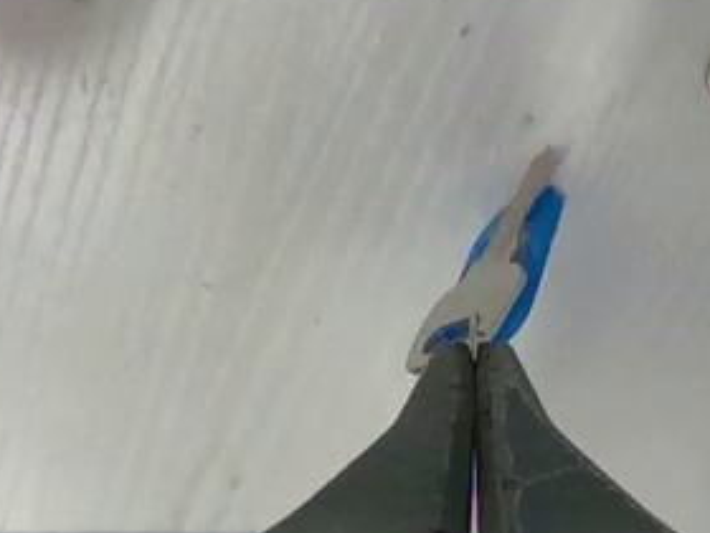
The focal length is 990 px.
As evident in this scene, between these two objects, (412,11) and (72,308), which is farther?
(72,308)

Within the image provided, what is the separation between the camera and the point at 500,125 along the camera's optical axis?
18.6 centimetres

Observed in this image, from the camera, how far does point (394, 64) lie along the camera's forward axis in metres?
0.184

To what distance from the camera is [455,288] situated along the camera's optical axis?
18.0cm

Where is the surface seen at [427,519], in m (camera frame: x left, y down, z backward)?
(-0.006, 0.021, -0.082)

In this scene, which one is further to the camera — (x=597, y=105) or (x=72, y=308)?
(x=72, y=308)

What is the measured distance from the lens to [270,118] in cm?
19.0

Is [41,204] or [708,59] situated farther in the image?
[41,204]

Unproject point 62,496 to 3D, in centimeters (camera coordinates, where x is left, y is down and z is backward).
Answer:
(6.1, 4.9, -22.1)

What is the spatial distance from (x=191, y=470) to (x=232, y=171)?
6.6cm

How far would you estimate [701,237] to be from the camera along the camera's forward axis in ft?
0.623

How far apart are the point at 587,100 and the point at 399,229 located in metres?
0.044

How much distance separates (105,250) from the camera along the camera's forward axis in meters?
0.201

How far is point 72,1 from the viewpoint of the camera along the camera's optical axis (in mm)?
185

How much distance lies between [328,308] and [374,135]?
3.7 cm

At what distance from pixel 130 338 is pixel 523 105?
0.300 feet

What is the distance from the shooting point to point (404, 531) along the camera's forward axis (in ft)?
0.258

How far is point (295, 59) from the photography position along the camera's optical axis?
0.609 feet

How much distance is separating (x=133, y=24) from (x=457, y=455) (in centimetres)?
11.9

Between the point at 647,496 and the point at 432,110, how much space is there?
9.7 centimetres

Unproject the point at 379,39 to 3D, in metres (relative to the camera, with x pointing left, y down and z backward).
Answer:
(-0.005, -0.042, -0.183)
